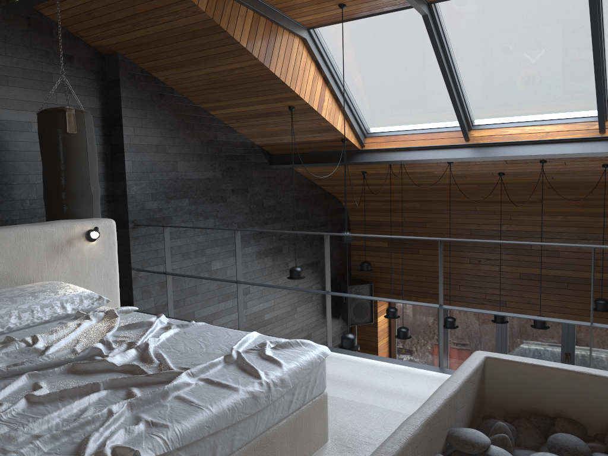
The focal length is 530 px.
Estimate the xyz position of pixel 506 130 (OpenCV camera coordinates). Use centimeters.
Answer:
(217, -103, 563)

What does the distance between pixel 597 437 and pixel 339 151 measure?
16.7ft

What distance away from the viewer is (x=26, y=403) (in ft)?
5.78

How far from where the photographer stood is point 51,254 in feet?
10.8

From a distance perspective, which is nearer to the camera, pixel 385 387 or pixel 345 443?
pixel 345 443

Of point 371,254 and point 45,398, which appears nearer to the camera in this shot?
point 45,398

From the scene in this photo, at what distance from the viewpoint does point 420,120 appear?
20.1ft

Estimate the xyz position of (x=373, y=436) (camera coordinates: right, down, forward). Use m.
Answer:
(0.31, 0.93, 2.34)

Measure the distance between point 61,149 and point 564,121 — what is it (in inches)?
186

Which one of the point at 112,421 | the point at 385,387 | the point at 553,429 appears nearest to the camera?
the point at 112,421

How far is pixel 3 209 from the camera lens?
4509 millimetres

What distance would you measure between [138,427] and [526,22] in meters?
4.62

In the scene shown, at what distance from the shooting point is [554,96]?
5207mm

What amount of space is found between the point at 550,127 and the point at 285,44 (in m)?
2.83

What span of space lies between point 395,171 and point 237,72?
9.22 feet

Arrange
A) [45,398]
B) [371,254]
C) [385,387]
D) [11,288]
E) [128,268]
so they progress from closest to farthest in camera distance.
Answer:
[45,398] → [11,288] → [385,387] → [128,268] → [371,254]

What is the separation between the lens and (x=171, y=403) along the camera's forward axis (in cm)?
176

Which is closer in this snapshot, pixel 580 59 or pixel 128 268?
pixel 580 59

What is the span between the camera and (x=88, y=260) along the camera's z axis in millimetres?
3499

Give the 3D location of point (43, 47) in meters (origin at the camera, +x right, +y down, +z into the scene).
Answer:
(-2.36, -1.63, 4.76)

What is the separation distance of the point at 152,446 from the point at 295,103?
4558 mm

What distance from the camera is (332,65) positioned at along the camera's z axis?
5.82 meters

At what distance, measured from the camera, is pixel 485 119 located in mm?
5774
